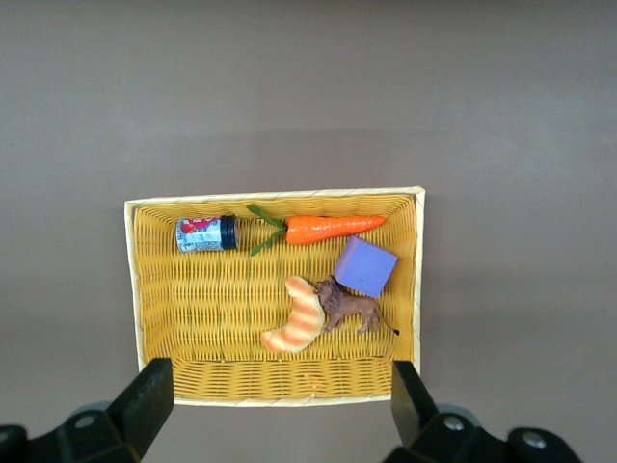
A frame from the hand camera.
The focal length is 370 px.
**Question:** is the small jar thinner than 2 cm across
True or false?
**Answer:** false

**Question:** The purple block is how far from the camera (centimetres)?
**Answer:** 49.0 cm

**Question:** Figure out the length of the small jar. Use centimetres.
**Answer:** 8.1 cm

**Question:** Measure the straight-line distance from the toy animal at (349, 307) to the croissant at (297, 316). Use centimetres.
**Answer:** 7.5 cm

